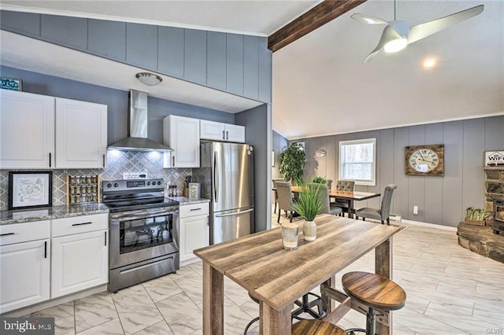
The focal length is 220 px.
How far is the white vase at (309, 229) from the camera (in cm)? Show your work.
Edges: (309, 221), (309, 241)
Actual size: about 14.6 cm
Size in pixels = 241 - 221 = 20 px
Depth = focal length * actual size / size in pixels = 220 * 14.6 / 20 = 160.6 cm
